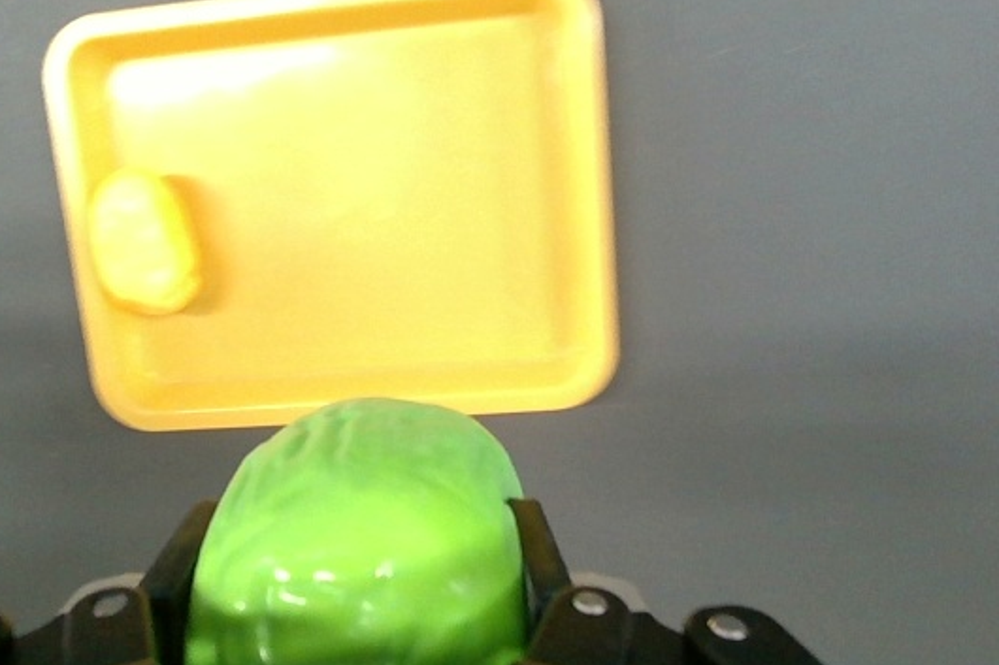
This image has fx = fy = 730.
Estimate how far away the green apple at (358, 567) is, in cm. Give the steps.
Actual span ≈ 5.6 cm
Endpoints: (195, 567), (523, 567)
Apparent span = 523 - 195 = 328 px
Distance = focal length * actual span / apparent span = 730 * 5.6 / 328 = 12.5 cm
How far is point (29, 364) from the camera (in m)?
0.499
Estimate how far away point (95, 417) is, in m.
0.502
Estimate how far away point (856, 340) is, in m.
0.453
